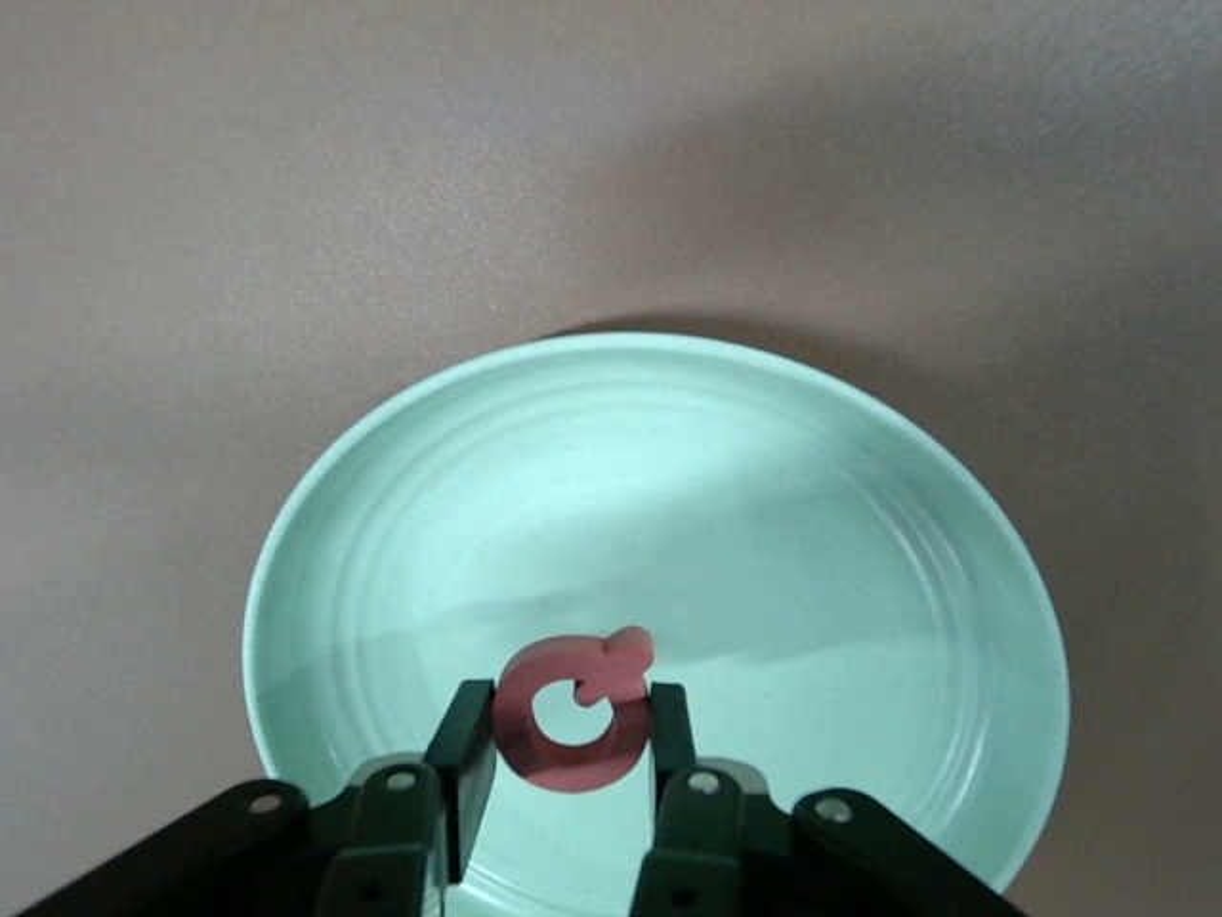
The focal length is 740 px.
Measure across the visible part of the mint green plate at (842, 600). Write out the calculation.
Real size ≈ 17.9 cm
Opposite edges: (268, 538), (1060, 640)
Apparent size = √((1060 - 268)² + (640 - 538)²) = 799 px
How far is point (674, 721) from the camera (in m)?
0.14
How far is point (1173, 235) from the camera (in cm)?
15.5
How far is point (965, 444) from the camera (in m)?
0.17
